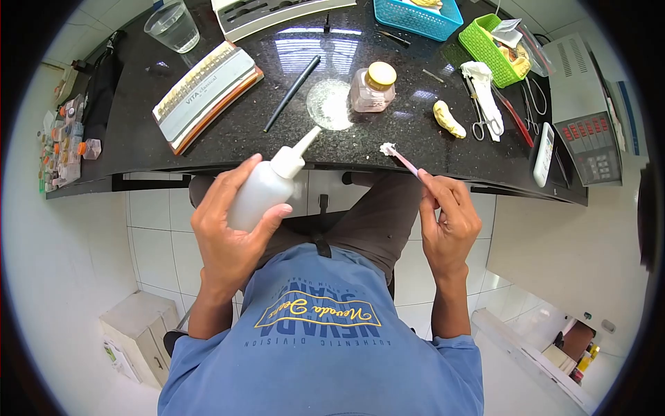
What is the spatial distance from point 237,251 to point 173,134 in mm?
175

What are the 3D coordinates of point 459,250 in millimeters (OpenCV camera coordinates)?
(151, 39, 214)

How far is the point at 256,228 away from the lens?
0.655 ft

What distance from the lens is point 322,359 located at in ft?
0.583

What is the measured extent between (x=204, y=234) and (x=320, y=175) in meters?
0.836

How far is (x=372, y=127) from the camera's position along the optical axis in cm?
24.6

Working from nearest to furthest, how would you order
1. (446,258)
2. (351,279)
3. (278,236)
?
(446,258) → (351,279) → (278,236)

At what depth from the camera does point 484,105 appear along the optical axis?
0.809 feet

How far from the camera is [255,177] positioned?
189mm

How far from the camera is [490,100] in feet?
0.795

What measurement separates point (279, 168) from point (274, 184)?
1.6cm

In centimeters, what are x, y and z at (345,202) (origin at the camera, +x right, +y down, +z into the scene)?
(7.5, -7.0, 103.3)

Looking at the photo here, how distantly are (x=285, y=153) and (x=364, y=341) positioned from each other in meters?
0.219

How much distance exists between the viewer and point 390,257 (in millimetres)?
524

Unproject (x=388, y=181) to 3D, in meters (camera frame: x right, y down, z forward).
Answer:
(0.164, -0.099, 0.576)

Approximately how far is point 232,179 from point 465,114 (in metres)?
0.330

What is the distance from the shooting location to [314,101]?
237 mm

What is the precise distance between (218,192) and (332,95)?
0.178 m

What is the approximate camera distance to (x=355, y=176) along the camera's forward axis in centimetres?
88.1

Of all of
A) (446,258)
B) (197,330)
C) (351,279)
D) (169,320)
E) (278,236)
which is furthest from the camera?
(169,320)

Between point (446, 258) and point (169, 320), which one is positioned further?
point (169, 320)
